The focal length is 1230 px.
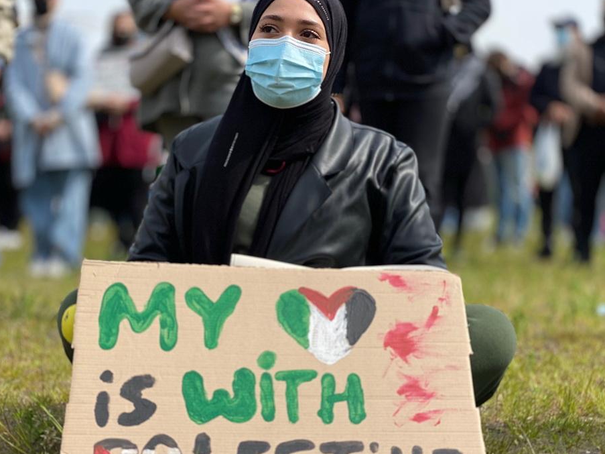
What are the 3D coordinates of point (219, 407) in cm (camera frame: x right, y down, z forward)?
(-22, 47, 324)

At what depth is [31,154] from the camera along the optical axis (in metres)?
10.1

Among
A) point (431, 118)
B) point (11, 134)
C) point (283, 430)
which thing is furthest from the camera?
point (11, 134)

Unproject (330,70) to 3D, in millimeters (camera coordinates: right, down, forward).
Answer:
(85, -475, 3759)

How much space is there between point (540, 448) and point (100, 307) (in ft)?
4.80

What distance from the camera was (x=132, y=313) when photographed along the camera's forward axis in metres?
3.30

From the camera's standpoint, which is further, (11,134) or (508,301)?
(11,134)

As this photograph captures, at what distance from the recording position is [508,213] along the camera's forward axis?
45.5 feet

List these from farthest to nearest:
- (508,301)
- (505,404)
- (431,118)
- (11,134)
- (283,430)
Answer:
1. (11,134)
2. (508,301)
3. (431,118)
4. (505,404)
5. (283,430)

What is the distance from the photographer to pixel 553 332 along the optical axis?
19.8 feet

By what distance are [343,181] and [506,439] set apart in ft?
3.22

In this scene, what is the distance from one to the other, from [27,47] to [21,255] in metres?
3.54

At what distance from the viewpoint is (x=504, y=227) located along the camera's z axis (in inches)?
558

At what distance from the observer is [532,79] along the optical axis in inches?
541

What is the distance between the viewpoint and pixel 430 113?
607 cm

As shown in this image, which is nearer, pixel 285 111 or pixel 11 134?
pixel 285 111

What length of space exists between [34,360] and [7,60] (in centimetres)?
182

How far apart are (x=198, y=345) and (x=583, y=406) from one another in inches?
62.6

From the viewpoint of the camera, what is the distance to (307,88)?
3.63 m

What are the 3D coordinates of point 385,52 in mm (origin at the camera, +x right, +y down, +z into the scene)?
(404, -848, 6040)

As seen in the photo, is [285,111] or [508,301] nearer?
[285,111]

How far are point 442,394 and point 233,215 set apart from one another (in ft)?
2.63

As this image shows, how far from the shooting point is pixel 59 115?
389 inches
